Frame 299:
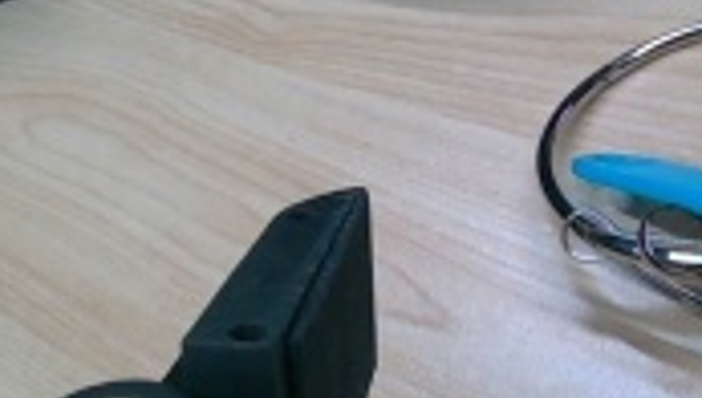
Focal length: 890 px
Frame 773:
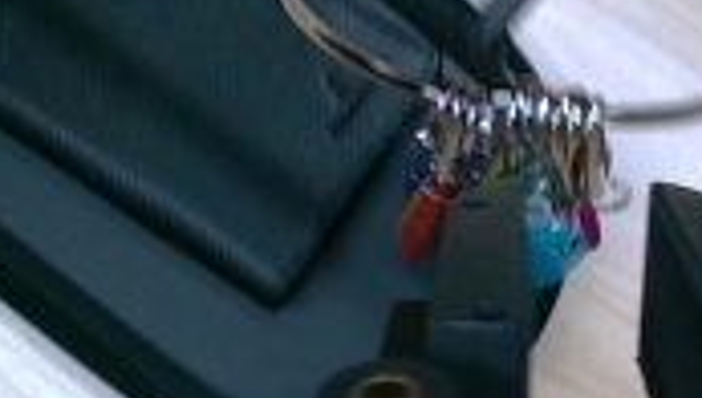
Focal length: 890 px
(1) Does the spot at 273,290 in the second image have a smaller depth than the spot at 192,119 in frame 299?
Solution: Nope.
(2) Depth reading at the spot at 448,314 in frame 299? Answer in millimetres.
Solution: 171 mm.
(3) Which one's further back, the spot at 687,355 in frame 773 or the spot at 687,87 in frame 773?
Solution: The spot at 687,87 in frame 773.
